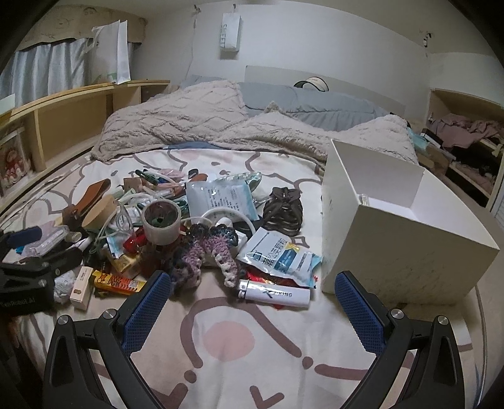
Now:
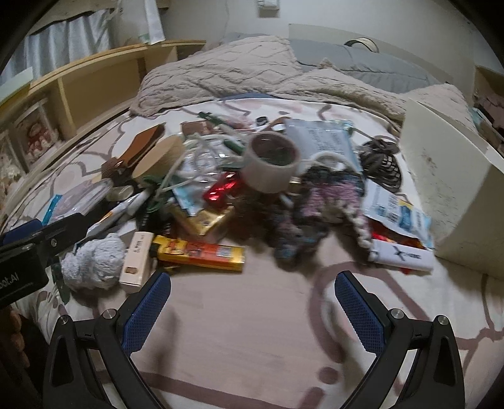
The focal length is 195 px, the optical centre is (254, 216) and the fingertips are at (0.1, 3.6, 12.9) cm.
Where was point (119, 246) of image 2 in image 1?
[71, 275]
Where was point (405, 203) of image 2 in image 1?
[296, 246]
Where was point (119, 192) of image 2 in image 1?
[72, 236]
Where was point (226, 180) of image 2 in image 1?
[135, 235]
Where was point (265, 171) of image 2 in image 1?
[153, 231]
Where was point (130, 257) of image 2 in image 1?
[77, 283]
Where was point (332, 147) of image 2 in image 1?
[228, 202]
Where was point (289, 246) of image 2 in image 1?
[173, 283]
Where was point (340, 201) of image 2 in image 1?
[213, 250]
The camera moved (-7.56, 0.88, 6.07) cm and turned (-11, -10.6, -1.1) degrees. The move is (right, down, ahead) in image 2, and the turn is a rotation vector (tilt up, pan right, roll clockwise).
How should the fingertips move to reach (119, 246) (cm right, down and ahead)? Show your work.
Match in image 1: (71, 275)
Lens distortion: too large to triangulate
Depth ≈ 13.0 cm
Right of the camera ≈ -11.0 cm
Down from the camera ≈ 2.5 cm
From the fingertips = (right, down, depth) − fingertips = (-11.0, 2.5, 13.0) − (0.1, 3.6, 12.9) = (-11.1, -1.1, 0.1) cm
Is that point where the fingertips would close? no
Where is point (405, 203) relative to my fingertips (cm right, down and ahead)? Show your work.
Match in image 1: (296, 246)
Lens distortion: too large to triangulate
Depth ≈ 17.0 cm
Right of the camera ≈ 17.1 cm
Down from the camera ≈ -1.5 cm
From the fingertips = (right, down, depth) − fingertips = (17.1, -1.5, 17.0) − (0.1, 3.6, 12.9) = (17.0, -5.1, 4.1) cm
Is that point where the fingertips would close? no
